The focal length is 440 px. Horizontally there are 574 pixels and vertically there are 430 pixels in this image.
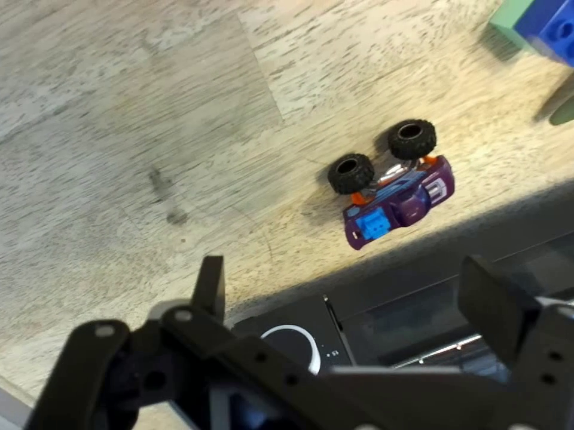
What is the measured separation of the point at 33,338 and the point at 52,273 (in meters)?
0.066

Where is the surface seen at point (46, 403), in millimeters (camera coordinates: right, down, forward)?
(-47, 37, 82)

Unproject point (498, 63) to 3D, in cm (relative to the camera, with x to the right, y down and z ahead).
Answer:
(12.4, -8.9, 26.7)

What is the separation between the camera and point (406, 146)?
10.19 inches

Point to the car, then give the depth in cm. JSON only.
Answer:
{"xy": [396, 189], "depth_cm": 25.6}

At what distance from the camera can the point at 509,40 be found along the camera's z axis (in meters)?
0.260

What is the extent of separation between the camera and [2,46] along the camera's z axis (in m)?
0.198

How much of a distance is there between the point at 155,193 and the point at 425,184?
15.9 cm

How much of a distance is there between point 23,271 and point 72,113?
4.68 inches

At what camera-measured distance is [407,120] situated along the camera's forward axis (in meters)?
0.273

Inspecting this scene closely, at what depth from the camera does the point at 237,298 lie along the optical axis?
33.1 centimetres

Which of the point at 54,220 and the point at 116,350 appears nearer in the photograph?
the point at 116,350

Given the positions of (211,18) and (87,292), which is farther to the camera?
(87,292)

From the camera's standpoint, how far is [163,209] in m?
0.273

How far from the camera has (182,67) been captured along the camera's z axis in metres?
0.225

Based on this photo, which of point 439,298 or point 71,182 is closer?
point 71,182

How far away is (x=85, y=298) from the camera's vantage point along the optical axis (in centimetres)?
30.0

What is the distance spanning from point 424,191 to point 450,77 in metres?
0.071
